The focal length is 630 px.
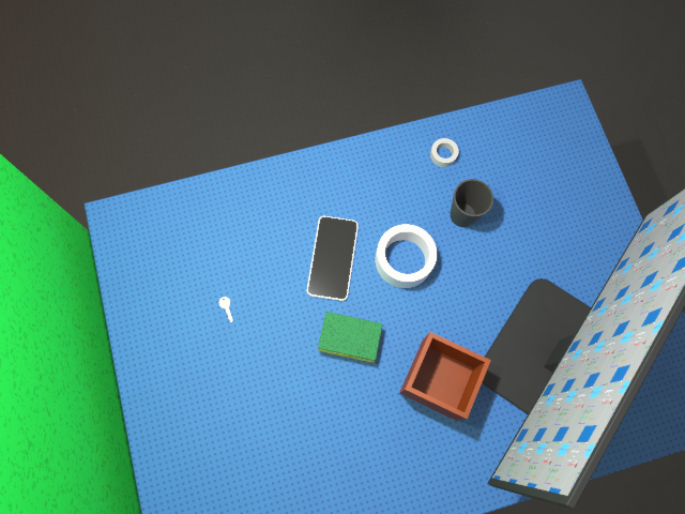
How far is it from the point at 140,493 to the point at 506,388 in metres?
0.620

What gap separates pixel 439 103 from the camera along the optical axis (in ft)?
6.947

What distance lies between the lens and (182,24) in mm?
2181

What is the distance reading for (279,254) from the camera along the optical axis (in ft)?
3.664

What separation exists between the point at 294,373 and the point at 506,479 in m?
0.390

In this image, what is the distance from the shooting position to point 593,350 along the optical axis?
2.703 feet

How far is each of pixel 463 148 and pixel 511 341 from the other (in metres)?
0.371

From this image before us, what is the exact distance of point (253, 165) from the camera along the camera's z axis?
1.164 metres

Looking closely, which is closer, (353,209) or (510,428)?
(510,428)

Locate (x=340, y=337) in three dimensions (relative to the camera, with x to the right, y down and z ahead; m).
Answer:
(-0.003, 0.134, 1.042)

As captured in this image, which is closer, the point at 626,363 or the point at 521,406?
the point at 626,363

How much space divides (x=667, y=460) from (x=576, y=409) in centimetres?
132.0

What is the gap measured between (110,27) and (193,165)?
1.990 ft

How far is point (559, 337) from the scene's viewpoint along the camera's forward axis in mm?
1076

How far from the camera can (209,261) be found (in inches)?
43.70

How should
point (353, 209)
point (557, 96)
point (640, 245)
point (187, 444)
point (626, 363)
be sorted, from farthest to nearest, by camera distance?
point (557, 96)
point (353, 209)
point (187, 444)
point (640, 245)
point (626, 363)

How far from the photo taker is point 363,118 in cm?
209.5

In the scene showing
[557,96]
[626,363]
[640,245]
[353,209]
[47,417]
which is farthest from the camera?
[557,96]

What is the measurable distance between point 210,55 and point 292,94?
322 millimetres

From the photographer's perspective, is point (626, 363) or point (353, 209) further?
point (353, 209)

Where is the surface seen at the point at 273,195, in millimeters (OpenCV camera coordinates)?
(-126, -113, 1148)

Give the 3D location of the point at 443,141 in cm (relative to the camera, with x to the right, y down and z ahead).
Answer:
(18.8, -21.4, 116.5)

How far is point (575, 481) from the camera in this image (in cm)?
61.5
